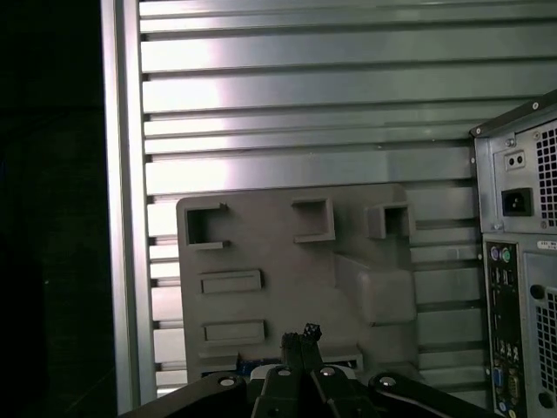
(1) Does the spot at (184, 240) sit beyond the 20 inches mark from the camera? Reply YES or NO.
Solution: NO.
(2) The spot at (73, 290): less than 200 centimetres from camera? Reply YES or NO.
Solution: YES.
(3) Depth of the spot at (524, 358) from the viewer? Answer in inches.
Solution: The camera is 10.9 inches from the spot at (524, 358).
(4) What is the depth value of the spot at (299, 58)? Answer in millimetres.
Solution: The depth is 337 millimetres.
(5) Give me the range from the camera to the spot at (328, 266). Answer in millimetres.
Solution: Roughly 324 millimetres.
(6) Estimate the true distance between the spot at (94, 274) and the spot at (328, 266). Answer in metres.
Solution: It comes to 1.076 metres.
